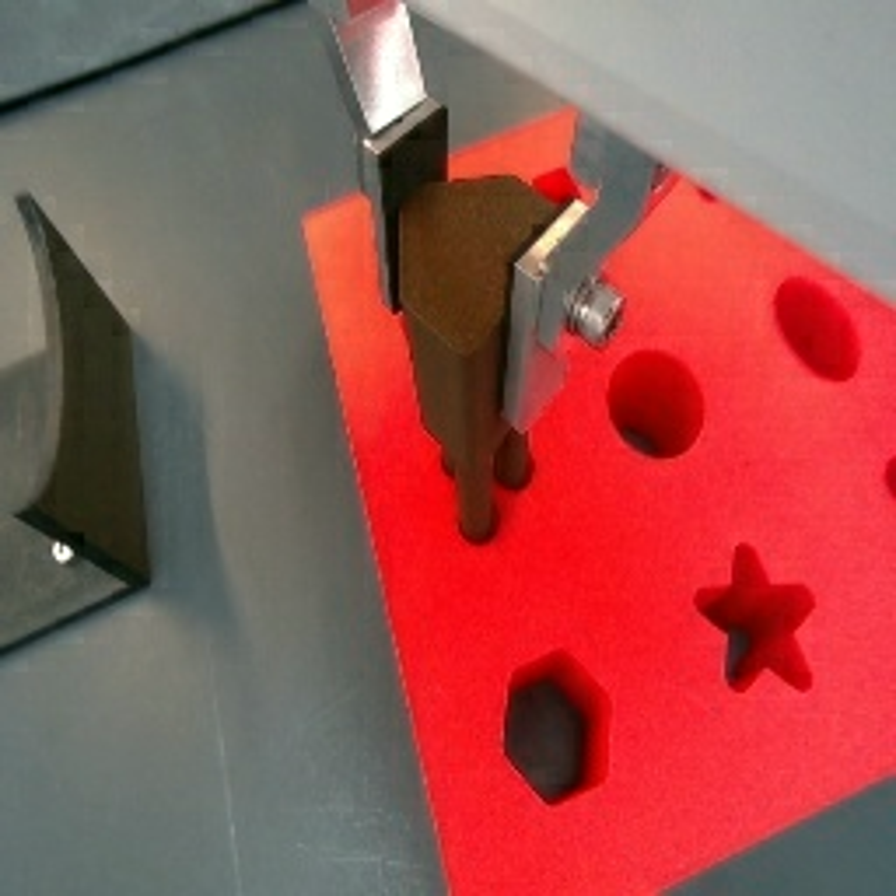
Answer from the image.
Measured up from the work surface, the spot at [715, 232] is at 5 cm.
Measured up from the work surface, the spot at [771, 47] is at 20 cm.
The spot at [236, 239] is 0 cm above the work surface.
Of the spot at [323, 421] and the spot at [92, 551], the spot at [323, 421] is lower.
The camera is 24 cm above the work surface.
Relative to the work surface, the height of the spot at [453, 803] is 5 cm.
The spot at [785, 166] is 19 cm above the work surface.
